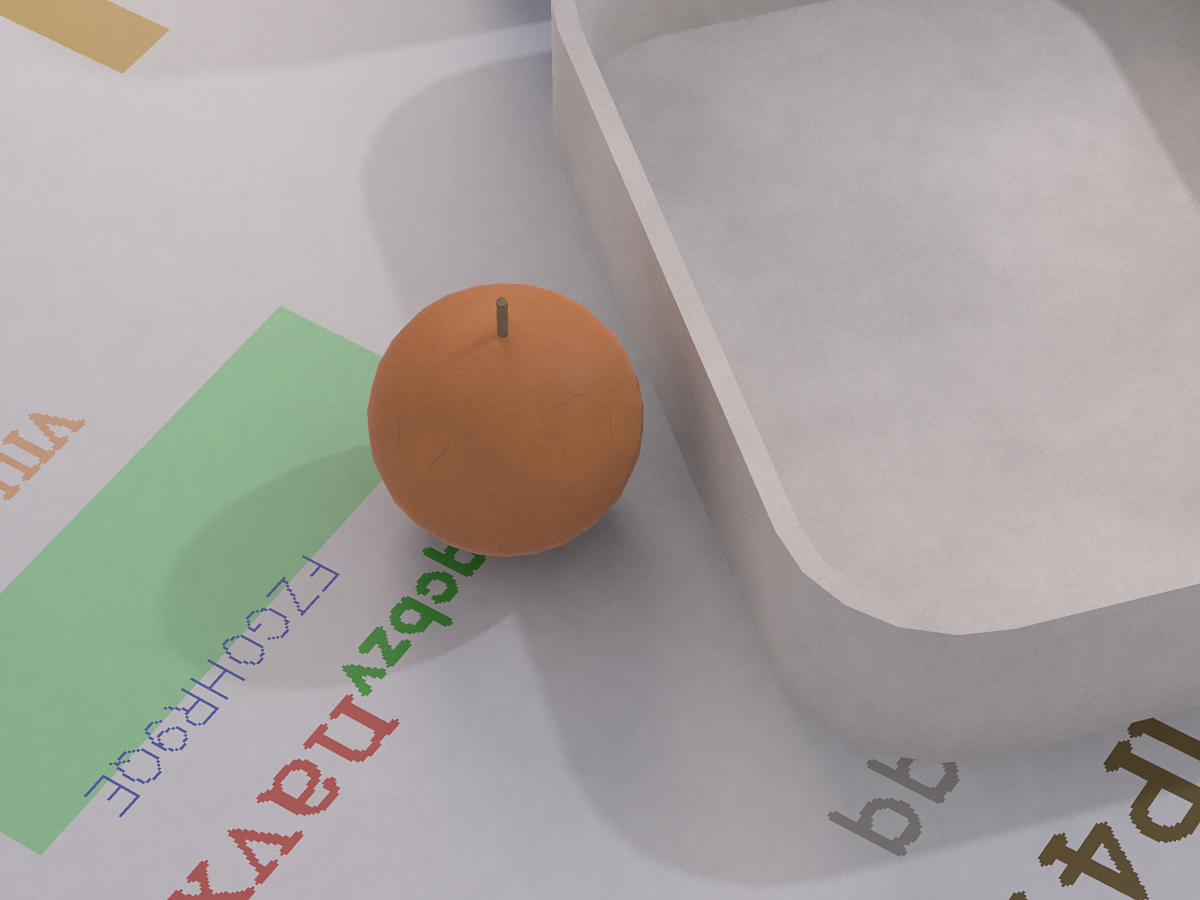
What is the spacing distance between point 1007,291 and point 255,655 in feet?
0.67

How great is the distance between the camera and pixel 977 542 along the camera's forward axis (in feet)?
2.71

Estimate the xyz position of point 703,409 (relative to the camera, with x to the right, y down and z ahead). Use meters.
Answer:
(0.023, -0.009, 0.813)

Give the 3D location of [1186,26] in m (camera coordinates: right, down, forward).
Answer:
(0.150, -0.108, 0.936)

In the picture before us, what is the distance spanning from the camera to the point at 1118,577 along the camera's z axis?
2.685 ft

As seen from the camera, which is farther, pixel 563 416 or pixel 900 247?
pixel 900 247

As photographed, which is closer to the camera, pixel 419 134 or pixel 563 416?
pixel 563 416

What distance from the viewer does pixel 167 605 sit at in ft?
2.68

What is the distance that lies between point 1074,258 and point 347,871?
243 mm

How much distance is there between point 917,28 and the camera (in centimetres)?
93.6

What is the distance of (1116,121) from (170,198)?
0.24m

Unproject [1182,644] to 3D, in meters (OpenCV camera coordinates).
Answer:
(0.124, 0.041, 0.779)

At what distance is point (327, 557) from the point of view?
32.53 inches

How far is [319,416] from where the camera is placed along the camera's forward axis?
0.85 m

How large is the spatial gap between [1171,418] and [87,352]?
25.5cm

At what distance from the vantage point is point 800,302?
873mm

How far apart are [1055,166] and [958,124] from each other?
0.03 m

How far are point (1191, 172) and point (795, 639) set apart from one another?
191 mm

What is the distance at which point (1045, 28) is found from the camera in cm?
93.6

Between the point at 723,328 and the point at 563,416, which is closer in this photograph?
the point at 563,416

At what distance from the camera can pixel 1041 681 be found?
0.77m
